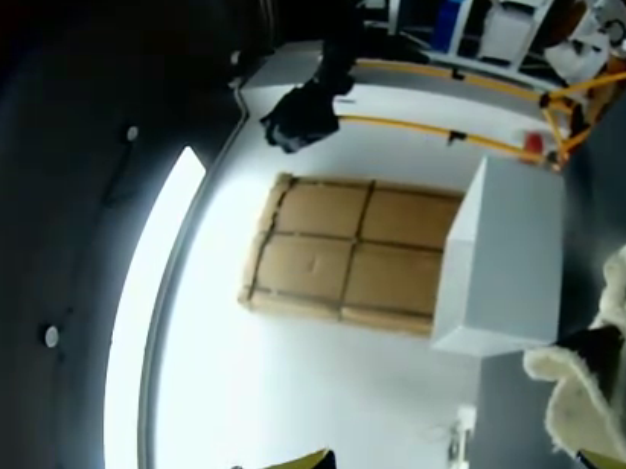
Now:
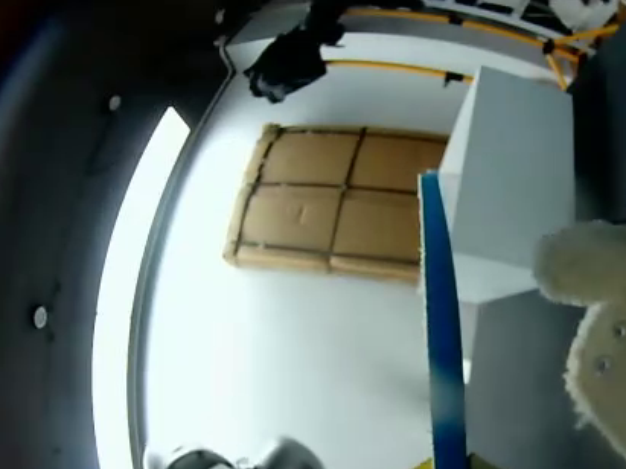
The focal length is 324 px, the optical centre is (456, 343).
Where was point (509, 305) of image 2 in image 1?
[506, 361]
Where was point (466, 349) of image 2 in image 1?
[471, 395]
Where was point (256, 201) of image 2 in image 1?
[270, 249]
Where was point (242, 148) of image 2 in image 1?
[256, 194]
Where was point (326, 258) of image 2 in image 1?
[337, 308]
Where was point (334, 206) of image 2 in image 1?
[345, 258]
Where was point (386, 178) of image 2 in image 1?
[394, 234]
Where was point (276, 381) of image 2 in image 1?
[287, 422]
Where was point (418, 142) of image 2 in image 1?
[423, 198]
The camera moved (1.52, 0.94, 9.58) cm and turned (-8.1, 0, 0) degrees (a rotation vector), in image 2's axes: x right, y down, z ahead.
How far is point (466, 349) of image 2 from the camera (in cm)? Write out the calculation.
In image 1: (471, 395)
Lens distortion: small
Without the rotation = (471, 395) rotated by (8.1, 0, 0) degrees = (471, 349)
Shift in x = 471 - 466 = 5 px, too small to triangulate
Depth by eye ~ 155.7 cm
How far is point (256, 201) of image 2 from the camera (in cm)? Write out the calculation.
In image 1: (270, 249)
Lens distortion: too large to triangulate
Depth by eye ~ 128.4 cm
